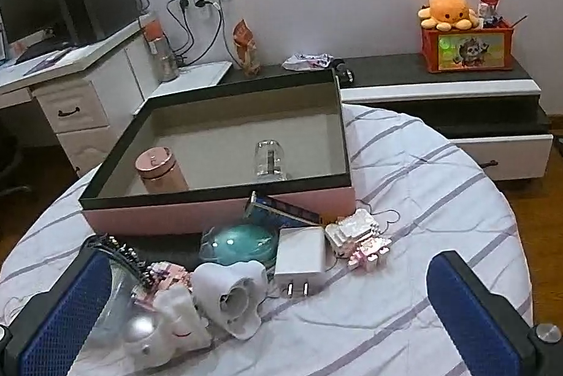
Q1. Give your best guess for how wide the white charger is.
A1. 41 millimetres

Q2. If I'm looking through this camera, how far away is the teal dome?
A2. 320 millimetres

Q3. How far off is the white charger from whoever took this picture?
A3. 301 millimetres

